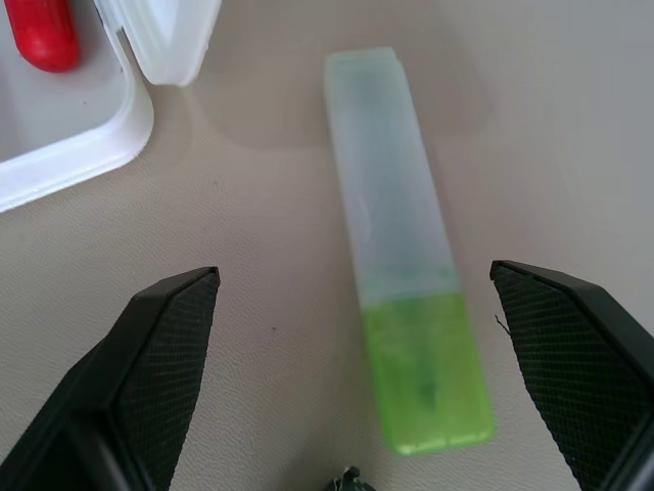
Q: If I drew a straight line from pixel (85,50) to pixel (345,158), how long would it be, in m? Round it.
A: roughly 0.10 m
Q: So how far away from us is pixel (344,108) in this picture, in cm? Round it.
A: roughly 12 cm
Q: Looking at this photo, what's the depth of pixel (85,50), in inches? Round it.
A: roughly 5 in
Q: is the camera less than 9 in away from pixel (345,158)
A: yes
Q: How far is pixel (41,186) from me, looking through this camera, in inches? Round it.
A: roughly 5 in
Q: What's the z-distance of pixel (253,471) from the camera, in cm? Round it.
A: roughly 10 cm
